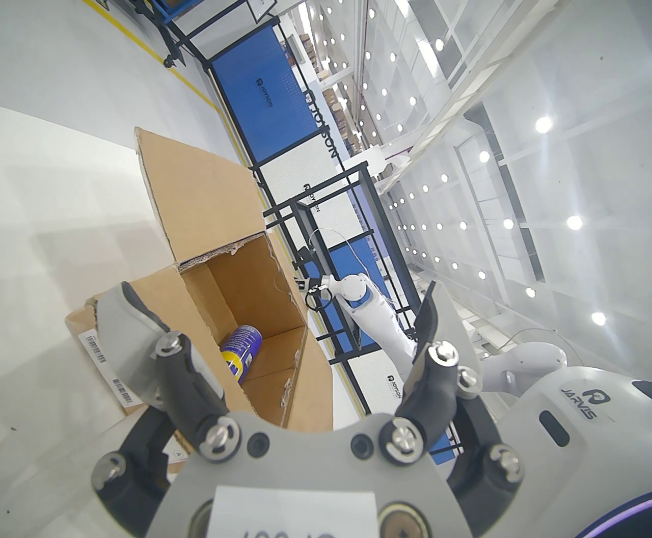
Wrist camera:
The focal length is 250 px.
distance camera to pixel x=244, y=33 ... 2.92 m
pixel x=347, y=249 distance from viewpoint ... 3.20 m
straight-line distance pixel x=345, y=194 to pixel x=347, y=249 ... 0.69 m
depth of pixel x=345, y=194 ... 3.06 m
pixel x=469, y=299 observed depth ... 5.98 m
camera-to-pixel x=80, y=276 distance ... 0.28 m
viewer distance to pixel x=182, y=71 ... 2.45 m
